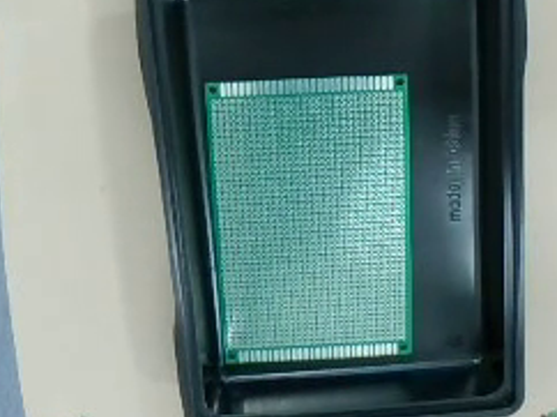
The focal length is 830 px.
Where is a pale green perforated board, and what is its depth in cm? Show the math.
Pixel: (309, 155)
Endpoints: (306, 78), (317, 357)
Apparent size = √((317 − 306)² + (357 − 78)²) = 279 px
Real size ≈ 11.7 cm
Depth = focal length × real size / apparent size = 830 × 11.7 / 279 = 34.8 cm
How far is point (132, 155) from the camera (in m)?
0.326
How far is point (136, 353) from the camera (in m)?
0.345
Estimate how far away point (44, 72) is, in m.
0.316
